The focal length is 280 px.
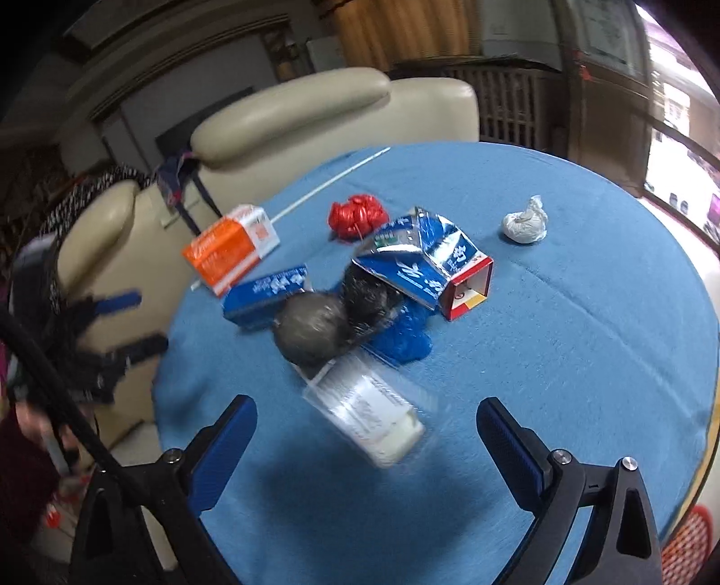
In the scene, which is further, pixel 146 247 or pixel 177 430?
pixel 146 247

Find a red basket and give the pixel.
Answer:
[689,545]

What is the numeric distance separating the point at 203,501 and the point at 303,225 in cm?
43.5

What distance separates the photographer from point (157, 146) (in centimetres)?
245.0

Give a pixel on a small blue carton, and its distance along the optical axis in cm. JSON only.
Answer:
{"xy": [263, 295], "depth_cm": 25.4}

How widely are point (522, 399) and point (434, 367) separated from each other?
7.9cm

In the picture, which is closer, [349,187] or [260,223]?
[260,223]

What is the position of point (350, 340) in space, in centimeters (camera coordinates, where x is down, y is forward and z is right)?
(1.4, 16.4, -0.8)

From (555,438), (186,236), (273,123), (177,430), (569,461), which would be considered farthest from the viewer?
(186,236)

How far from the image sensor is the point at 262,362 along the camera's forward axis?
0.270 m

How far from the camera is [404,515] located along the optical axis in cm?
15.2

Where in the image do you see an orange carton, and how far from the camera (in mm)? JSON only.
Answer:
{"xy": [232, 248], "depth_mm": 351}

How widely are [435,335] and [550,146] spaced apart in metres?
2.146

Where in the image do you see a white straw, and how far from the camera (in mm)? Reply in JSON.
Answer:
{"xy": [328, 183], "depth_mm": 541}

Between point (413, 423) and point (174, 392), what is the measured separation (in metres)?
0.281

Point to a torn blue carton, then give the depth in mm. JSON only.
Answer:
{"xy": [423, 266], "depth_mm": 205}

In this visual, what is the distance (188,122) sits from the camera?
2.625 meters

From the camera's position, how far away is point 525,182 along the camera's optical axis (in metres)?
0.387

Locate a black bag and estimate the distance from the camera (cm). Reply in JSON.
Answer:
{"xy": [315, 331], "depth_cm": 15.7}

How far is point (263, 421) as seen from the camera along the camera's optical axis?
0.225m

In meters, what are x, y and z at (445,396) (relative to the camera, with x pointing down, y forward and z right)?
(0.062, 0.204, 0.064)

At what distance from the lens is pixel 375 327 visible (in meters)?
0.173

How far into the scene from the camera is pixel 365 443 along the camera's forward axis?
0.179m
